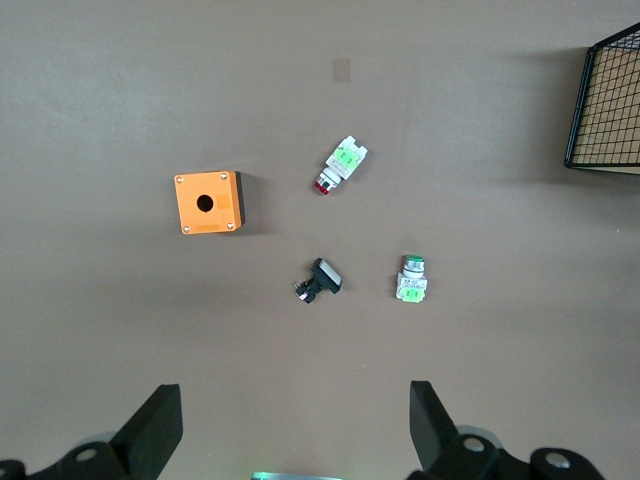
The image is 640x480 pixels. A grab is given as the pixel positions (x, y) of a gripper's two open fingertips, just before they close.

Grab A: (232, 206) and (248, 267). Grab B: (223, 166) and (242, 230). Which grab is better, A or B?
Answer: B

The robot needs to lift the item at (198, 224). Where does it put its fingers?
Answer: [[206, 167], [222, 233]]

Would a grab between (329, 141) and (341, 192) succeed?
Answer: Yes

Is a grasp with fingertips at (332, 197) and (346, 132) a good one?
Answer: Yes

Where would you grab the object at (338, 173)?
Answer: [[323, 153], [354, 179]]

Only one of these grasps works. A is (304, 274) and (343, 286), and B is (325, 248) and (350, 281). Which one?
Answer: A

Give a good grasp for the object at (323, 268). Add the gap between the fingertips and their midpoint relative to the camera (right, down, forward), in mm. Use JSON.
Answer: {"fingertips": [[305, 262], [334, 295]], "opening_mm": 66, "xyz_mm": [-4, 52, 571]}

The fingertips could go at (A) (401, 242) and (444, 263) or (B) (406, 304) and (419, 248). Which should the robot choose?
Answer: B

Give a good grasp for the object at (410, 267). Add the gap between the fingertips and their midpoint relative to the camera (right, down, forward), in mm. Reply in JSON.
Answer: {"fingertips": [[390, 274], [430, 279]], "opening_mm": 59, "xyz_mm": [128, 47, 569]}

